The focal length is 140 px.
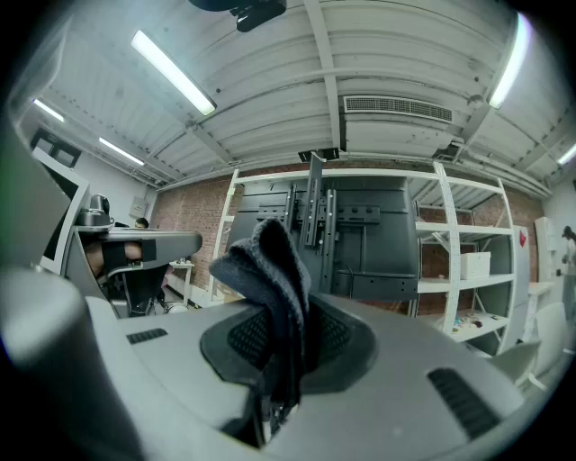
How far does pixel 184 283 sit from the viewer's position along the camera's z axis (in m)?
2.152

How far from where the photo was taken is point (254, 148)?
6.976ft

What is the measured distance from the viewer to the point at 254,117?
1.528 metres

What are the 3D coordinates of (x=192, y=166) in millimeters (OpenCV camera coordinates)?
(-2444, -1509, 2739)

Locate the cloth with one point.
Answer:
(269, 269)

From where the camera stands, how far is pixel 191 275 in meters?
2.162

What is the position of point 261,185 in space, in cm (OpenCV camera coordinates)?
(-23.0, -32.6, 100.4)

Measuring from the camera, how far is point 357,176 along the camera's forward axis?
750 millimetres

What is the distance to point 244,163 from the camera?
217.1 cm

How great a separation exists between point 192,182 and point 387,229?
389.3 cm

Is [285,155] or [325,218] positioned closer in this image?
[325,218]

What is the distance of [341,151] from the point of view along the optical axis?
1557mm

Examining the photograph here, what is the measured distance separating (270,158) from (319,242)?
183.1 centimetres

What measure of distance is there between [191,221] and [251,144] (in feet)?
6.602

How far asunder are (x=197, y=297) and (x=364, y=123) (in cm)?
351.6

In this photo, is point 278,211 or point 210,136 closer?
point 278,211

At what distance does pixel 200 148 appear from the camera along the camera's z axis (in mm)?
2123

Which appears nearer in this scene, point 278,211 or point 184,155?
point 278,211
